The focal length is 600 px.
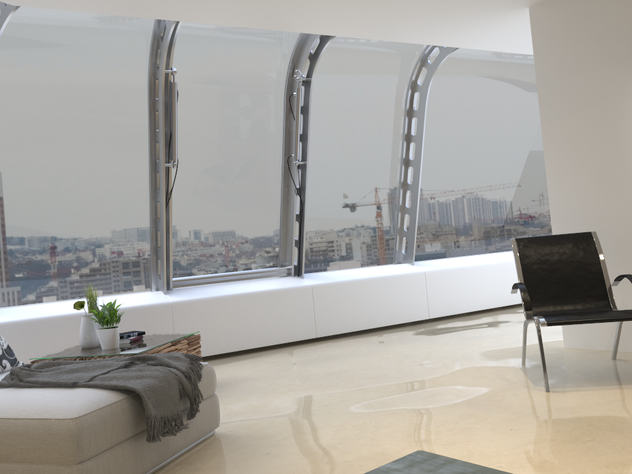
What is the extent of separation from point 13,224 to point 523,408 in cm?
461

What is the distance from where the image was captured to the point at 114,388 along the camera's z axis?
2.82 metres

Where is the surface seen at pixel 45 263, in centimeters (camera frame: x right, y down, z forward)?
(-257, 25, 575)

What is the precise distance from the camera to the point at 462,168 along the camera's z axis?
25.9 ft

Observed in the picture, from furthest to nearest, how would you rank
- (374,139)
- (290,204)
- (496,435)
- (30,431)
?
(374,139), (290,204), (496,435), (30,431)

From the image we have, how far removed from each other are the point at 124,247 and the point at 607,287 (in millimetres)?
4375

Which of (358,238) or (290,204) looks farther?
(358,238)

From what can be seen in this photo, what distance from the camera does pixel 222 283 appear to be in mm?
6562

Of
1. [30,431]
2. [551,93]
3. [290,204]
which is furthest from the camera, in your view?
[290,204]

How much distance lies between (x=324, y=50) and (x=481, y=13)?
1.80 m

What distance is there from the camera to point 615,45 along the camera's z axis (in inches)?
182

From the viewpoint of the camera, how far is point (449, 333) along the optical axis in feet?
21.0

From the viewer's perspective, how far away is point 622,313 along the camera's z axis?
3.76 meters

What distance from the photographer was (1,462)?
2592 mm

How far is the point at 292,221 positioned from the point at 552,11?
3.27 metres

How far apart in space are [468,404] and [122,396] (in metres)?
2.02

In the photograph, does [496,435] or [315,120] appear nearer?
[496,435]

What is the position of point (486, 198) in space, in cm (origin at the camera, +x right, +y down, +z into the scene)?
(232, -52, 822)

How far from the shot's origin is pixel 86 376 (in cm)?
299

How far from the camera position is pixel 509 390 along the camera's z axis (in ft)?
12.7

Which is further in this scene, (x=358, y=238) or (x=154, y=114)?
(x=358, y=238)

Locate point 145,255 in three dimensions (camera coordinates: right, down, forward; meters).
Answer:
(-1.75, 0.19, 6.19)

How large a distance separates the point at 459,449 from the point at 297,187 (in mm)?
4224
